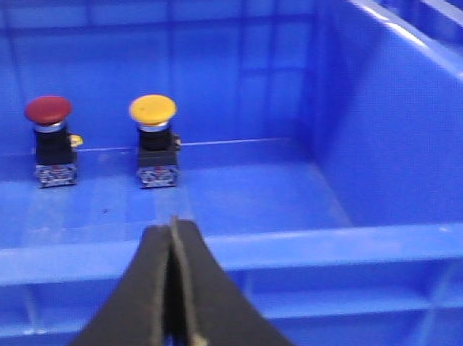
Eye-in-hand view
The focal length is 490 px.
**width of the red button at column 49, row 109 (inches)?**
roughly 1.5 in

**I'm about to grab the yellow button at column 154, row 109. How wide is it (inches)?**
roughly 1.5 in

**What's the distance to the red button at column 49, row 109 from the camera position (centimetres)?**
roughly 41.3 cm

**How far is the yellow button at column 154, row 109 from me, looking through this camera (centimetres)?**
roughly 41.0 cm

